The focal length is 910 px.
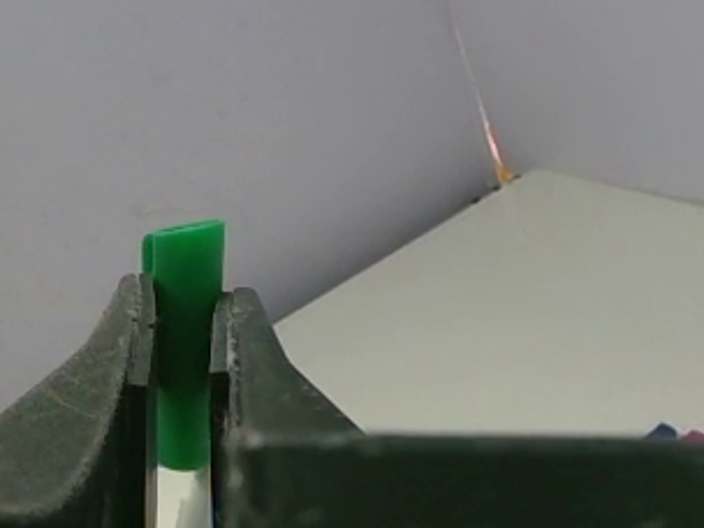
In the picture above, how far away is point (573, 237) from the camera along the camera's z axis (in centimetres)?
84.4

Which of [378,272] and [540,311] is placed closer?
[540,311]

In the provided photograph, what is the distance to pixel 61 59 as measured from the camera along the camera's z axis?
748 millimetres

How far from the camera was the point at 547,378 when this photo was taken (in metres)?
0.68

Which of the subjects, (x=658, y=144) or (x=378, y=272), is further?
(x=378, y=272)

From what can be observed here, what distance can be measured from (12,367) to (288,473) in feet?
2.68

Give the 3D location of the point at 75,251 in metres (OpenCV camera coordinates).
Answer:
(-0.250, -0.011, 0.799)

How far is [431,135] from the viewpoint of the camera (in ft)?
3.21

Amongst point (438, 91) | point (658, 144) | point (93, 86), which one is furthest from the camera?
point (438, 91)

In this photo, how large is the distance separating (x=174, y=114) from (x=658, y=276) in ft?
1.42

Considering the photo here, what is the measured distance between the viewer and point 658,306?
72.1 centimetres

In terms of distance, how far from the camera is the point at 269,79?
2.819ft

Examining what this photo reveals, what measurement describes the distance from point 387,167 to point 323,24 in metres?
0.17

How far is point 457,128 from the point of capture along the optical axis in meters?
0.99

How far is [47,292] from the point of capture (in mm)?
795

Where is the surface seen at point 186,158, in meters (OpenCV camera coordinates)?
(-0.155, -0.098, 0.835)

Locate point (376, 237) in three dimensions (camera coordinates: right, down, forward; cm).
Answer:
(2.3, -2.9, 97.3)

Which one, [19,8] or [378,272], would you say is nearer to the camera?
[19,8]

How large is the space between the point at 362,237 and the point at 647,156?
0.941 feet

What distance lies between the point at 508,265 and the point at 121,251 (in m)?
0.35

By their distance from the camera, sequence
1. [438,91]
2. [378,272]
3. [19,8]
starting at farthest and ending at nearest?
[438,91] > [378,272] > [19,8]

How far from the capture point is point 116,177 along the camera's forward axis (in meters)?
0.80

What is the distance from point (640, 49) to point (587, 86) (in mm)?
83
